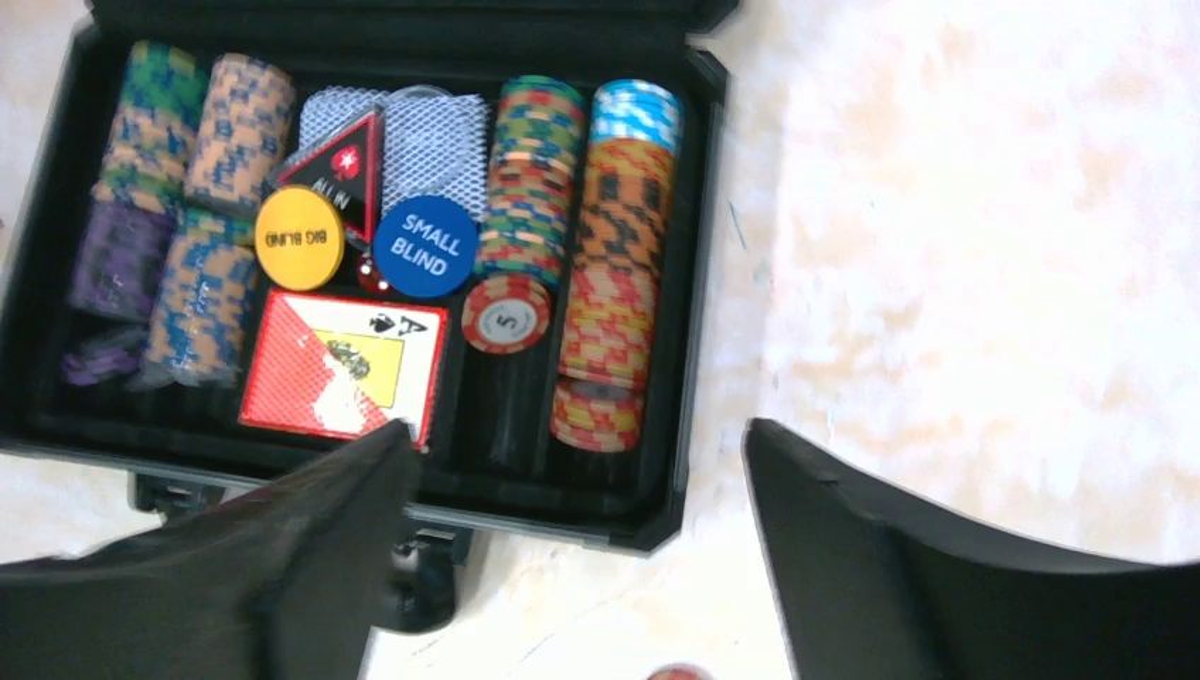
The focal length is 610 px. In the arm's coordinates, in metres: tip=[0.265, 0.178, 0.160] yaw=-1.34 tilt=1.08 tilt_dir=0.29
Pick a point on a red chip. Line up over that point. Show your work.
Red chip: at (505, 312)
Spot straight below the gripper: (615, 448)
Offset right in the image: about -0.051 m
Offset up in the image: about 0.060 m
Image right, in the arm's axes = (cos(yaw), sin(yaw)) = (cos(-1.34), sin(-1.34)) = (0.229, -0.973)
Image up, in the arm's axes = (-sin(yaw), cos(yaw)) = (0.973, 0.229)
Move = offset right * image right + offset up * image up = -0.051 * (0.229, -0.973) + 0.060 * (0.973, 0.229) = (0.047, 0.063) m
Goal = tip + move = (0.265, 0.178) + (0.047, 0.063) = (0.312, 0.241) m
Distance to move = sqrt(0.047^2 + 0.063^2) = 0.079 m
Lined up before moving (within 0.02 m)? 0.079 >= 0.02, so no
